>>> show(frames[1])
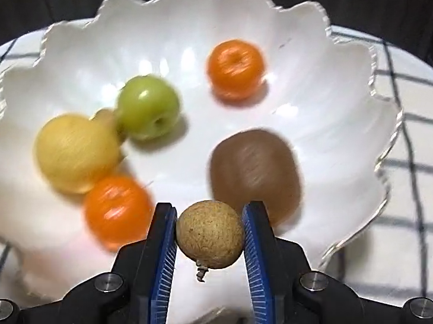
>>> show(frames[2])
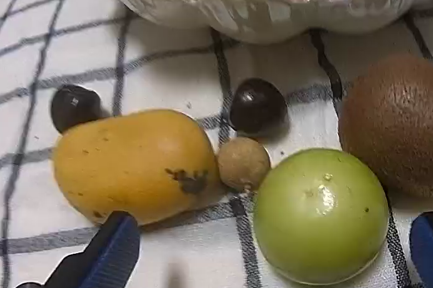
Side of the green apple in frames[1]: left.
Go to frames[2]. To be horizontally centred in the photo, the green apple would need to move left.
